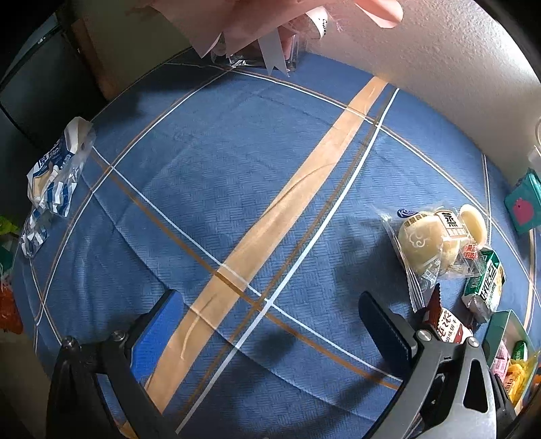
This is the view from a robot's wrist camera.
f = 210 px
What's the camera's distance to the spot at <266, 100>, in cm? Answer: From where the picture was taken, the spot at <266, 100> is about 21.4 cm away.
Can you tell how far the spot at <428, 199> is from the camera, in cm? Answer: The distance from the camera to the spot at <428, 199> is 16.6 cm.
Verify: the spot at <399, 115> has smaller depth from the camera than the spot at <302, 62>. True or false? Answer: True.
